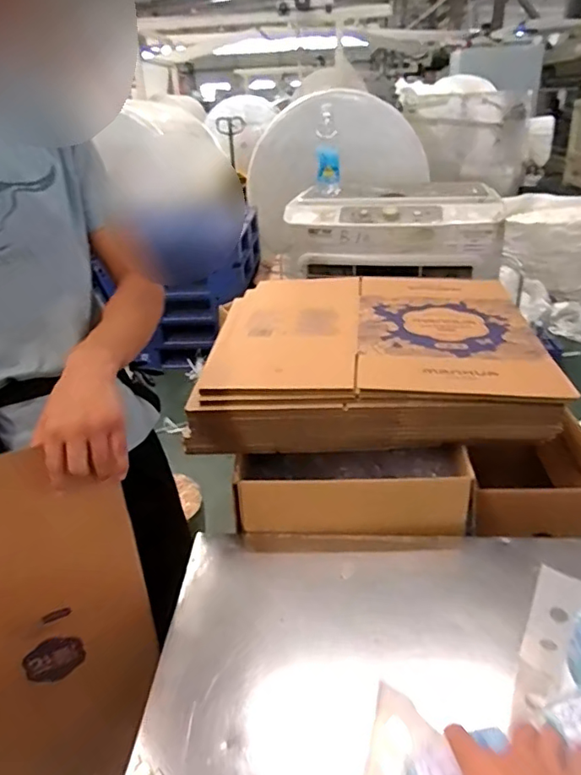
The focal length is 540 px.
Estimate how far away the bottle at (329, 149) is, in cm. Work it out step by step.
Edge pixels: (327, 103), (329, 195)
True size ≈ 26.7 cm
Size in pixels = √((329 − 327)² + (195 − 103)²) = 92 px
Distance = focal length × true size / size in pixels = 540 × 26.7 / 92 = 156.7 cm
